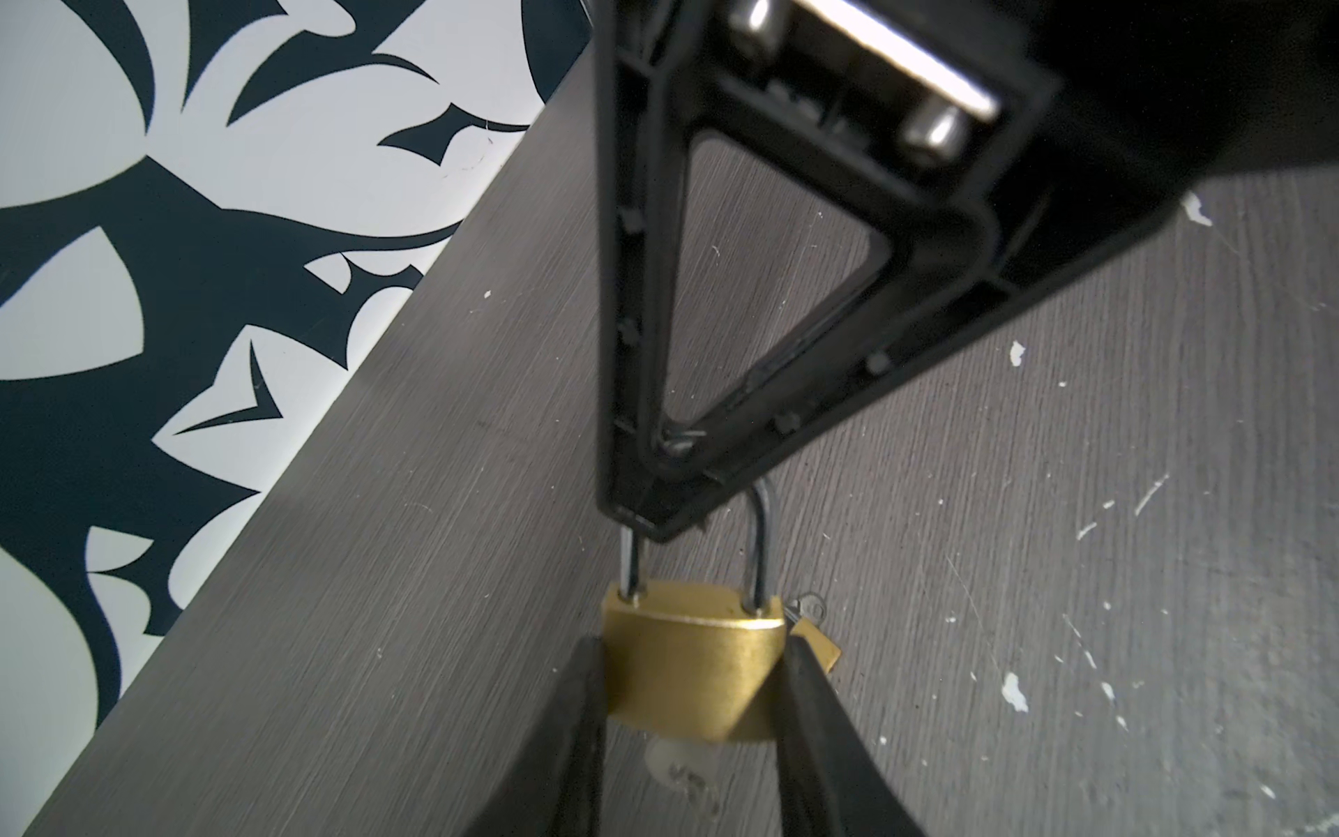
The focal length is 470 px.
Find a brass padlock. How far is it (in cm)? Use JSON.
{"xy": [694, 640], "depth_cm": 8.8}
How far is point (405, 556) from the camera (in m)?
0.306
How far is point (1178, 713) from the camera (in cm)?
15.3
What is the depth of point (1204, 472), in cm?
17.9
